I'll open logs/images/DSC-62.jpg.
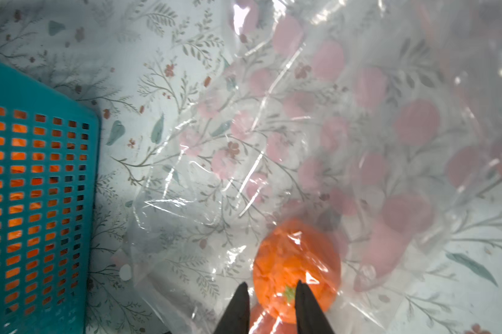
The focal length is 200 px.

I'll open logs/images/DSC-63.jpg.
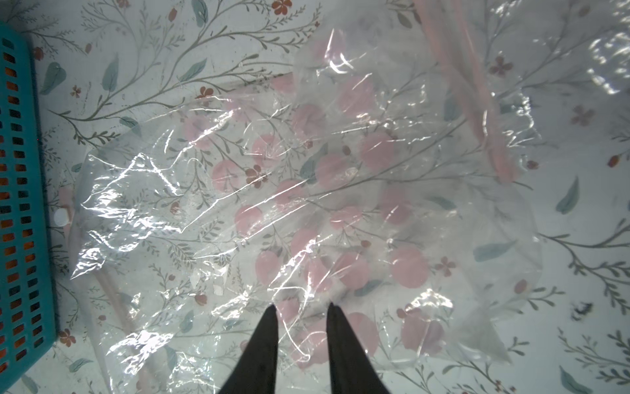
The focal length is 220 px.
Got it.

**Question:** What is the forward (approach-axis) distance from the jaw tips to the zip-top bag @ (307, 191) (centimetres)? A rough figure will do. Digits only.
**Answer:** 10

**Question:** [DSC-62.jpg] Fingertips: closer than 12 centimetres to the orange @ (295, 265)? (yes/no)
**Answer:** yes

